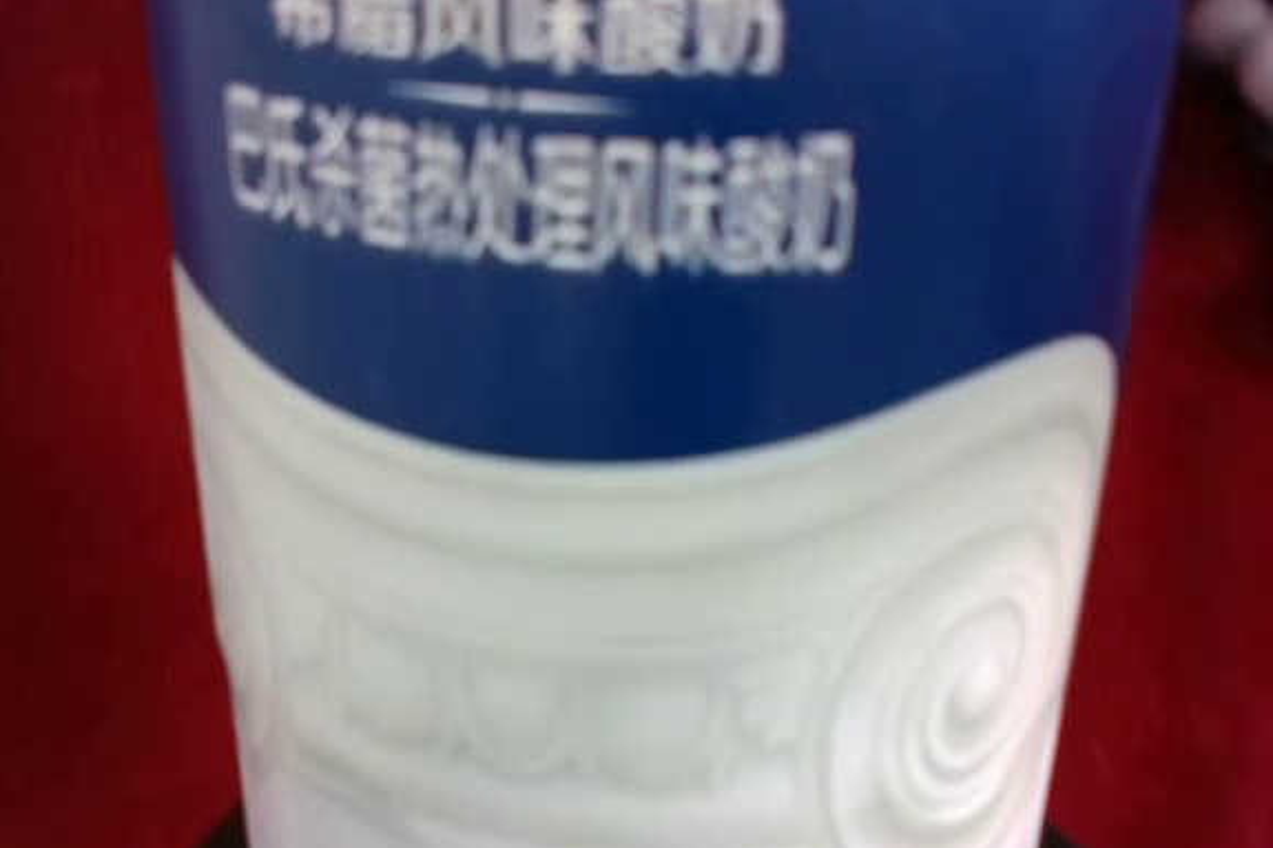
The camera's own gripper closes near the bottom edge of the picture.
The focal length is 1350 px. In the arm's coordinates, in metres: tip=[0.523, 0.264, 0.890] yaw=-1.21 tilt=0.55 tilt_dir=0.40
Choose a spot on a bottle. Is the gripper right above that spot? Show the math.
Bottle: pixel (656, 346)
Where the gripper would land: (612, 842)
Error right in the image: about 0.004 m
Error up in the image: about 0.026 m
Image right, in the arm's axes = (cos(yaw), sin(yaw)) = (cos(-1.21), sin(-1.21)) = (0.353, -0.936)
Image up, in the arm's axes = (-sin(yaw), cos(yaw)) = (0.936, 0.353)
Move = error right * image right + error up * image up = 0.004 * (0.353, -0.936) + 0.026 * (0.936, 0.353) = (0.026, 0.005) m
Goal = tip + move = (0.523, 0.264) + (0.026, 0.005) = (0.549, 0.269) m
Distance to move = sqrt(0.026^2 + 0.005^2) = 0.026 m
Lined up (within 0.02 m)? 0.026 >= 0.02, so no
